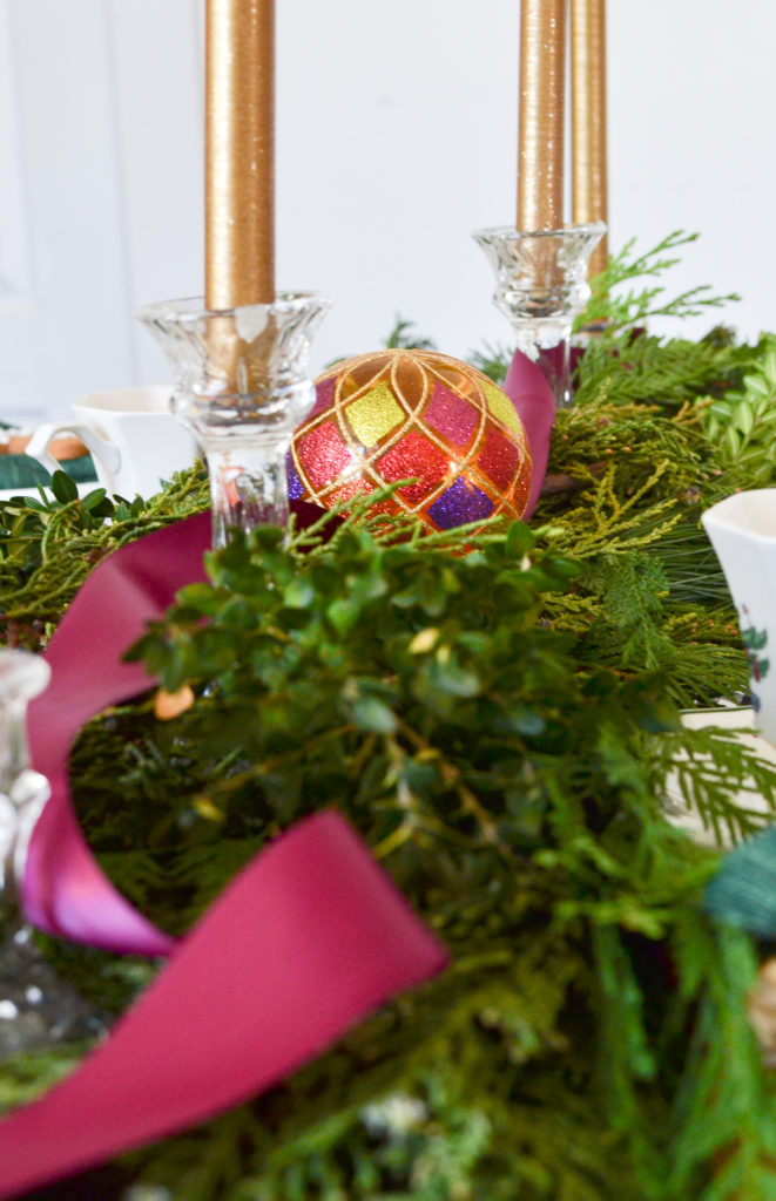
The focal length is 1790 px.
camera-to-christmas ornament ball at column 413, row 439 distance	76 cm
measured depth of the cranberry satin ribbon at column 73, row 704	60 cm
straight-line distance the cranberry satin ribbon at column 73, row 704 to the spot at column 472, row 493	23 cm
distant one of the glass candlestick holder at column 242, row 395, the white teacup at column 123, row 439	the white teacup
deeper of the cup handle at column 80, row 433 and the spot at column 485, row 875	the cup handle at column 80, row 433
lens-to-spot at column 263, row 560 distance	60 cm
the spot at column 444, row 434 z distance from camera	76 cm
the cup handle at column 80, row 433 to the christmas ornament ball at column 413, row 439 dist	27 cm
